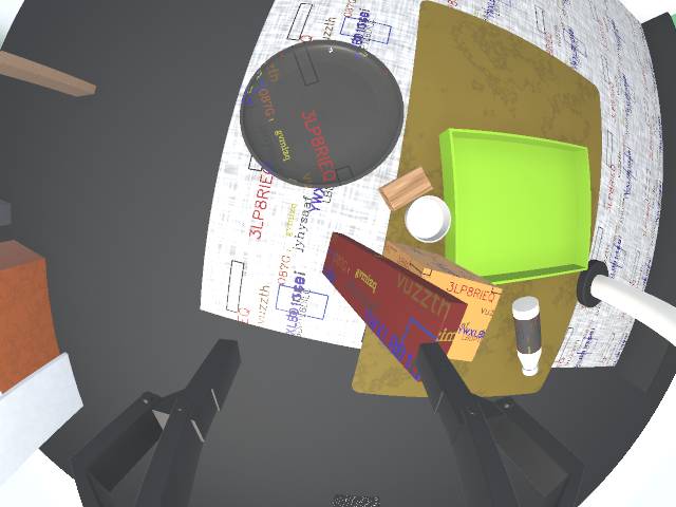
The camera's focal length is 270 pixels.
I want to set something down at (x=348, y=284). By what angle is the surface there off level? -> about 71 degrees
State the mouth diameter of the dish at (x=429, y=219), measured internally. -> about 5.5 cm
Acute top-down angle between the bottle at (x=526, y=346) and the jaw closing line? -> about 66 degrees
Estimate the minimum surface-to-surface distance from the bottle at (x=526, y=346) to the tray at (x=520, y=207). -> about 3.6 cm
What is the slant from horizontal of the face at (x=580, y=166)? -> about 89 degrees
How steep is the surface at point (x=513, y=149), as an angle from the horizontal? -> about 0 degrees
